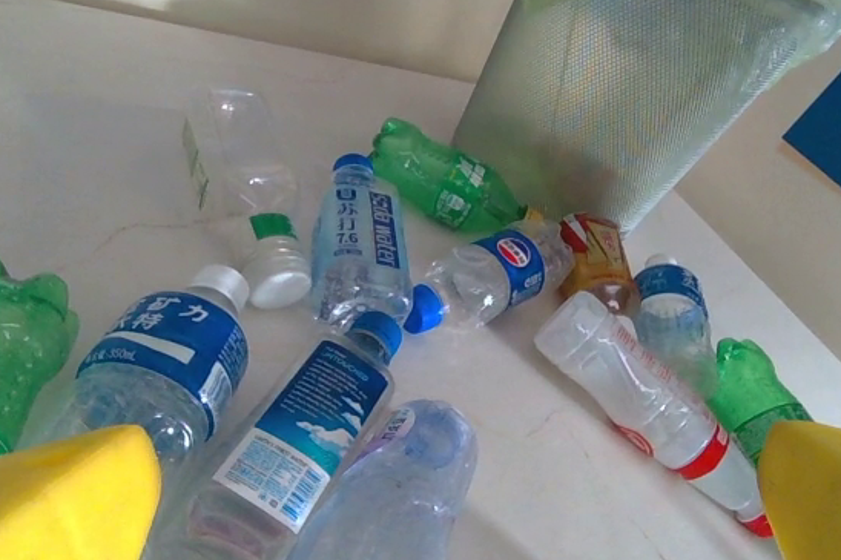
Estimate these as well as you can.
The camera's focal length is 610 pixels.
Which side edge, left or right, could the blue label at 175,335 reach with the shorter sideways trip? left
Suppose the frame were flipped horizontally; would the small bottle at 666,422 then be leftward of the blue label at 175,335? yes
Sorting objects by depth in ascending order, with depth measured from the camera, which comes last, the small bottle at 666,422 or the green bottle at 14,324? the small bottle
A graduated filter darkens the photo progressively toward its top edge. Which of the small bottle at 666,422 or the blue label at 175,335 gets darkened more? the blue label
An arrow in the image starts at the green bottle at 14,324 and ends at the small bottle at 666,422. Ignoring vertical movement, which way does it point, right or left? right
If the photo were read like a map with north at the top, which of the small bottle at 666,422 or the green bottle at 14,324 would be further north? the green bottle
